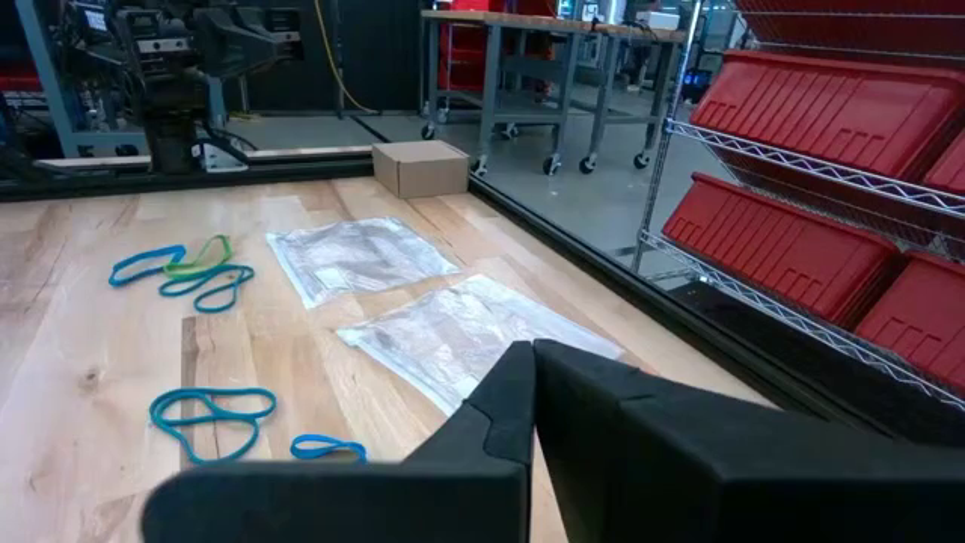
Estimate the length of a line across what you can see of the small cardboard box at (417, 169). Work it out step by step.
Real size: about 13.5 cm
Opposite edges: (375, 172), (468, 166)
Size in the image = sqrt((468 - 375)^2 + (172 - 166)^2) = 93 px
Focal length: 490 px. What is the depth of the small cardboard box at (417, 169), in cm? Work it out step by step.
Distance = focal length * real size / size in the image = 490 * 13.5 / 93 = 71.1 cm
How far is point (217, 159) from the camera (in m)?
0.664
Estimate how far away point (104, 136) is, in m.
2.200
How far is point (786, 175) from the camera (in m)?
1.187
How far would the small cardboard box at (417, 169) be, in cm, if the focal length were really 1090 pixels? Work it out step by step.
Distance = focal length * real size / size in the image = 1090 * 13.5 / 93 = 158.2 cm
